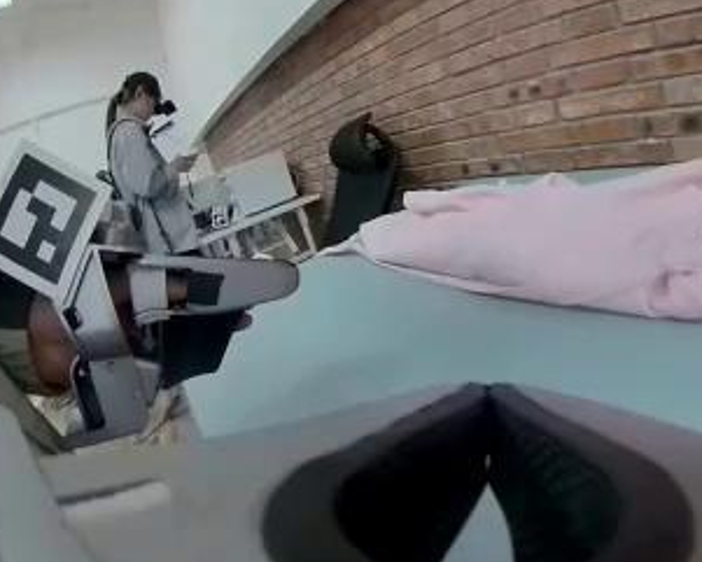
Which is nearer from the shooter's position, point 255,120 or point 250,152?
point 255,120

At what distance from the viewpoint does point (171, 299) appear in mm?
217

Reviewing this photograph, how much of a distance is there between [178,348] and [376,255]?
355 millimetres

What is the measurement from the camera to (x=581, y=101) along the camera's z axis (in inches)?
22.11

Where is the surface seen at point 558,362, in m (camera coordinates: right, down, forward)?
(0.143, 0.065, 0.225)

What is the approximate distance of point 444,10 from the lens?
739 mm

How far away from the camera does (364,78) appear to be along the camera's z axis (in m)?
1.124

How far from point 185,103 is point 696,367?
3729 mm

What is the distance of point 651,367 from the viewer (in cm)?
17.5

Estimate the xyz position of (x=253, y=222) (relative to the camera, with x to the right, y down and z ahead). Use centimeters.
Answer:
(-46.7, -26.2, 173.7)

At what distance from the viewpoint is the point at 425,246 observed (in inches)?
17.50

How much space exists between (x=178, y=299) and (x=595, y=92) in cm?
76.7

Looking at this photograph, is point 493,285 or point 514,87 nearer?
point 493,285

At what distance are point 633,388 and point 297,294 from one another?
18.02 inches

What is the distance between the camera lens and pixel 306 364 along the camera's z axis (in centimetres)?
36.8

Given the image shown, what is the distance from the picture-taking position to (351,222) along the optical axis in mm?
1126

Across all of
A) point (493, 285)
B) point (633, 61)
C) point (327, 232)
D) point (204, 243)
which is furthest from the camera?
point (204, 243)

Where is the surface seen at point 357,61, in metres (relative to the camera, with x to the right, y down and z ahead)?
(-0.021, -0.752, 1.116)

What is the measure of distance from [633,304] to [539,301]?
88 mm

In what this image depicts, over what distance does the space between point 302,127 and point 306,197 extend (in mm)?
341

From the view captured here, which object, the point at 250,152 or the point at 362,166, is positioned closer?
the point at 362,166

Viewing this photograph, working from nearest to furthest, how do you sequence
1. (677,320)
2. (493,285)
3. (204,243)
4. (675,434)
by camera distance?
(675,434)
(677,320)
(493,285)
(204,243)

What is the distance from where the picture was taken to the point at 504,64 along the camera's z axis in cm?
67.3
